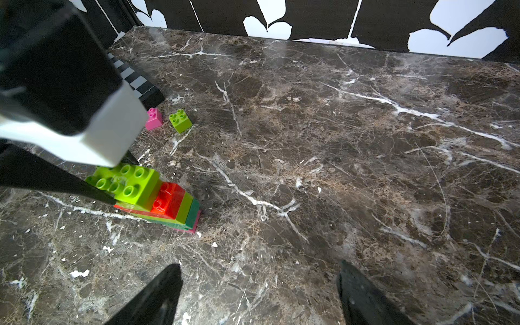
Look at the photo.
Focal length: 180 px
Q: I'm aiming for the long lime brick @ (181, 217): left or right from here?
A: From what I can see, left.
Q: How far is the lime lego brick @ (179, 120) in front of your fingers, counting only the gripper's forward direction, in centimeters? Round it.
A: Roughly 29 centimeters ahead of the tips.
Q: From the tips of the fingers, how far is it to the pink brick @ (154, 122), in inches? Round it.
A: roughly 15 inches
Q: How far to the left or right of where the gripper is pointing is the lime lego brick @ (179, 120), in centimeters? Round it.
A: My estimate is 15 centimeters to the left.
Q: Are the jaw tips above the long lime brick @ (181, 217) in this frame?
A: No.
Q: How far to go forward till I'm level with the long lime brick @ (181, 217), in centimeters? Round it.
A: It's 9 centimeters.
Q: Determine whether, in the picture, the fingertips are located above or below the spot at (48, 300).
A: In the picture, the fingertips are above the spot at (48, 300).
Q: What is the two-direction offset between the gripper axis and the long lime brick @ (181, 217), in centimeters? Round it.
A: It's 9 centimeters to the left and 5 centimeters down in the gripper's frame.
